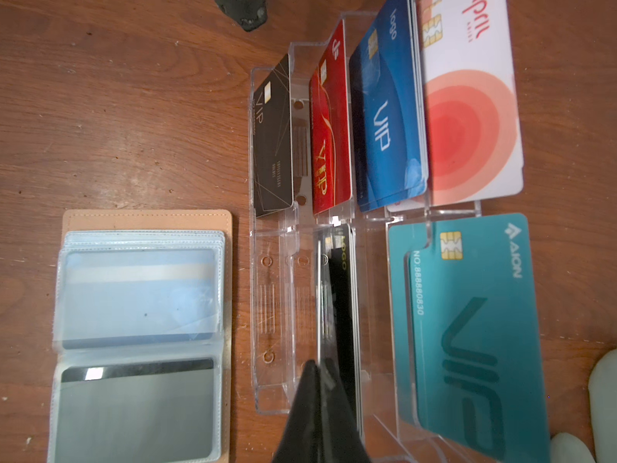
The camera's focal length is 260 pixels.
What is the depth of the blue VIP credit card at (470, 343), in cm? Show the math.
Real span ≈ 5.6 cm
Edge pixels: (395, 351), (538, 337)
Apparent span = √((538 − 395)² + (351 − 337)²) = 144 px
Depth = focal length × real span ÷ apparent span = 260 × 5.6 ÷ 144 = 10.1 cm
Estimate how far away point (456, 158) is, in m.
0.111
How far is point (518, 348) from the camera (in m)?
0.094
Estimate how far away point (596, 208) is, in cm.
23.5
